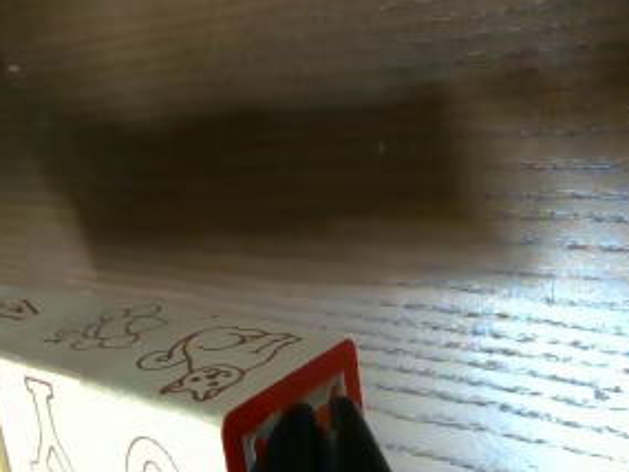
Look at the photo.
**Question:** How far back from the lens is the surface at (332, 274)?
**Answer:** 16.3cm from the camera.

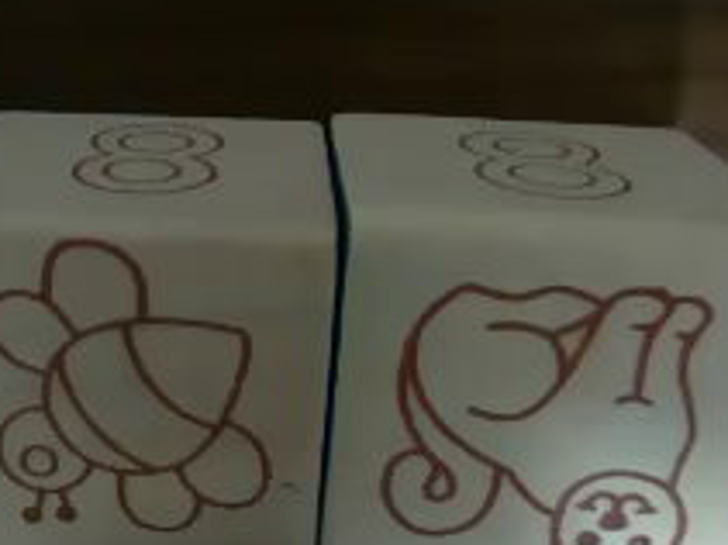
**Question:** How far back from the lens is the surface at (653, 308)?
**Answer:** 7.5cm from the camera.

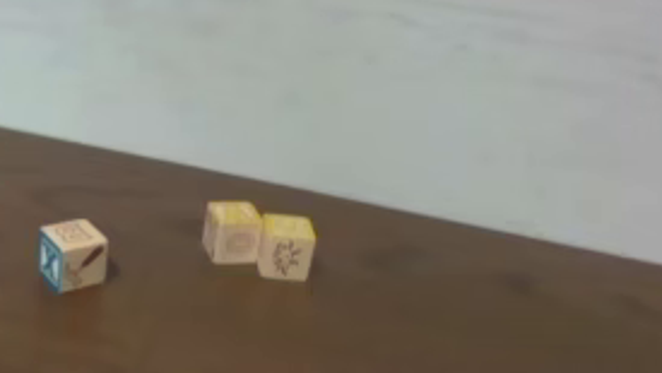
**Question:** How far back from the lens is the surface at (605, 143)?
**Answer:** 58.5cm from the camera.

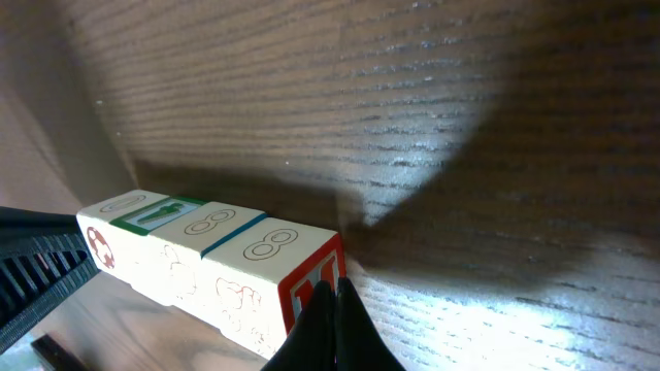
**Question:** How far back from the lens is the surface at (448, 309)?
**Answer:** 9.1cm from the camera.

